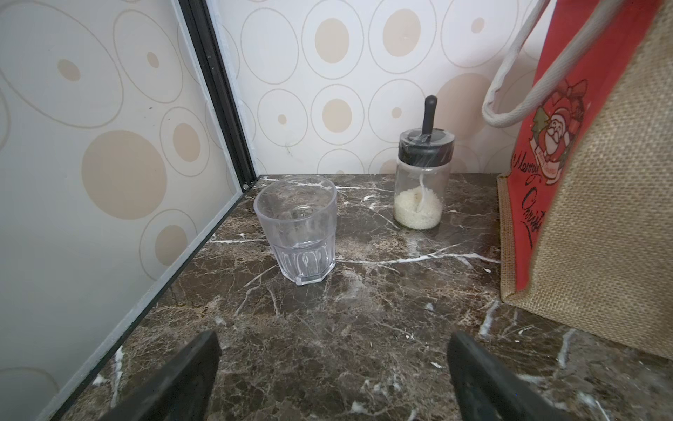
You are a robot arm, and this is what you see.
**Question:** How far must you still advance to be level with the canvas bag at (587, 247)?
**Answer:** ~7.6 centimetres.

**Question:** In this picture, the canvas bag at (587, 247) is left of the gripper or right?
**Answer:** Right.

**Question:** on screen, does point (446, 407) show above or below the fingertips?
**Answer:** Below.

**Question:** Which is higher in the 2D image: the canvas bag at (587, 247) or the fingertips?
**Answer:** The canvas bag at (587, 247).

